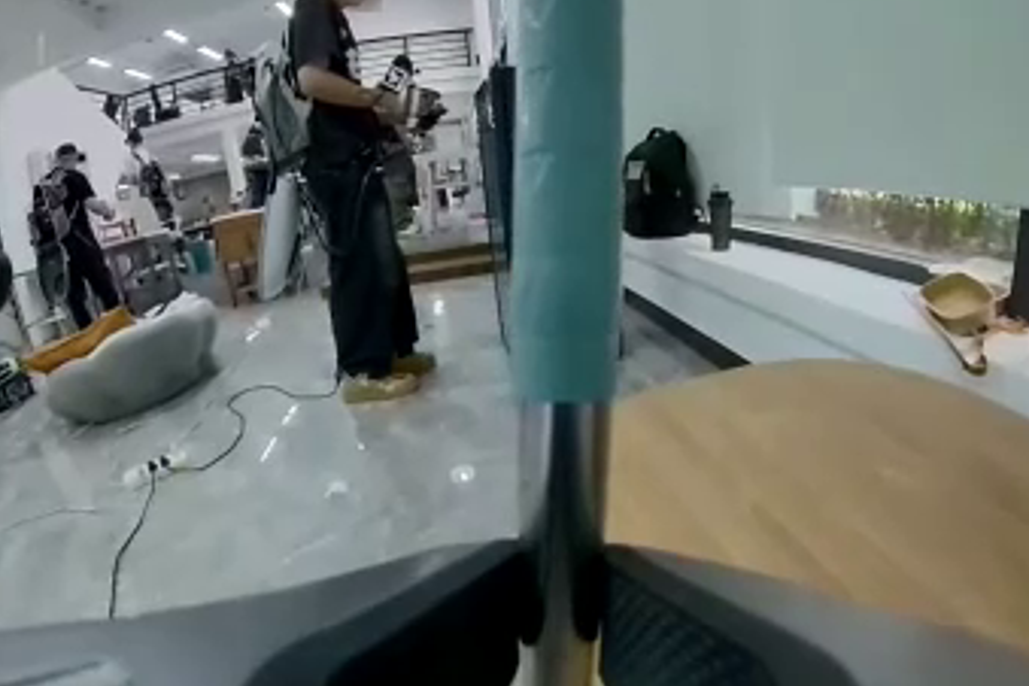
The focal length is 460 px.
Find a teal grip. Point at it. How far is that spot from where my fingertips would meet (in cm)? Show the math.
Where the fingertips would meet: at (537, 540), depth ≈ 10.7 cm
Teal grip: at (566, 256), depth ≈ 8.2 cm
Ahead = object depth - fingertip depth = 8.2 - 10.7 = -2.5 cm
Right of the fingertips ≈ 0.7 cm
Down from the fingertips ≈ -6.5 cm
Straight-line distance = √(ahead² + right² + down²) = √((-2.5)² + 0.7² + (-6.5)²) = 7.0 cm
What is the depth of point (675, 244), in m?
1.81
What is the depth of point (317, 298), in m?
3.27
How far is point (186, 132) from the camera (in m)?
3.89
